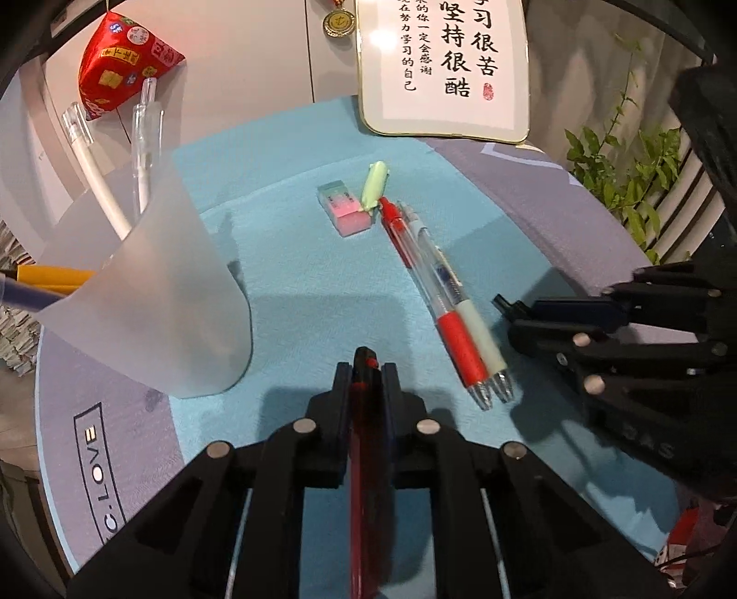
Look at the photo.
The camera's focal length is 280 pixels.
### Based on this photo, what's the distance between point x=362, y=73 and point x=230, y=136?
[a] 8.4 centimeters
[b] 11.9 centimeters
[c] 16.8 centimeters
c

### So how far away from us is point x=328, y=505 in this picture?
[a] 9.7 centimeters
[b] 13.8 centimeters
a

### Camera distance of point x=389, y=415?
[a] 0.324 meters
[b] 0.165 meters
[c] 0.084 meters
c

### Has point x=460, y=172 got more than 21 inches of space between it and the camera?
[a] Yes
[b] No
b

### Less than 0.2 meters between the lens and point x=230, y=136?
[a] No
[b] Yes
a

